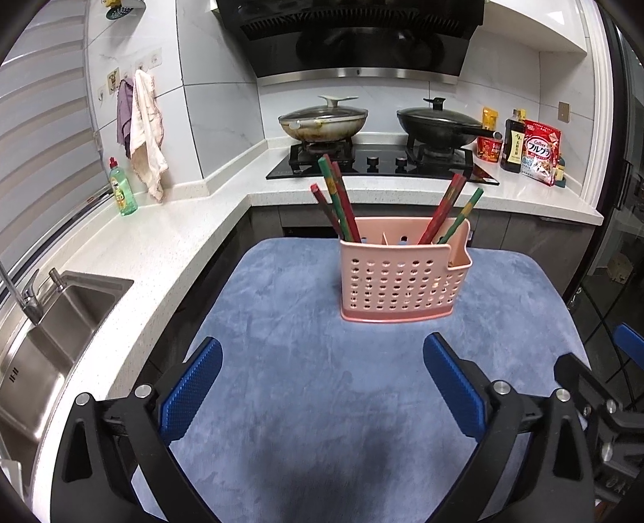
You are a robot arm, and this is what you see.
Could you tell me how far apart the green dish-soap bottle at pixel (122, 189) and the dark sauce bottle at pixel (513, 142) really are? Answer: 147.0 cm
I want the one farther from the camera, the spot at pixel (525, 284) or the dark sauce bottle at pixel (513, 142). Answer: the dark sauce bottle at pixel (513, 142)
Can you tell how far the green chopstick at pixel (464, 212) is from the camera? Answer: 26.1 cm
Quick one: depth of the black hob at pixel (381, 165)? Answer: 77.7 cm
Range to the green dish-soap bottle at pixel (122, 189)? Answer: 65.5 cm
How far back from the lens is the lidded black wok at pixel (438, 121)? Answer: 63.8 cm
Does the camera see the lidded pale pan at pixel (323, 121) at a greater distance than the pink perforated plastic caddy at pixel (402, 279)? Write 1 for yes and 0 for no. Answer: 1
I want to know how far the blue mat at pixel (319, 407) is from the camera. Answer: 27.2 cm
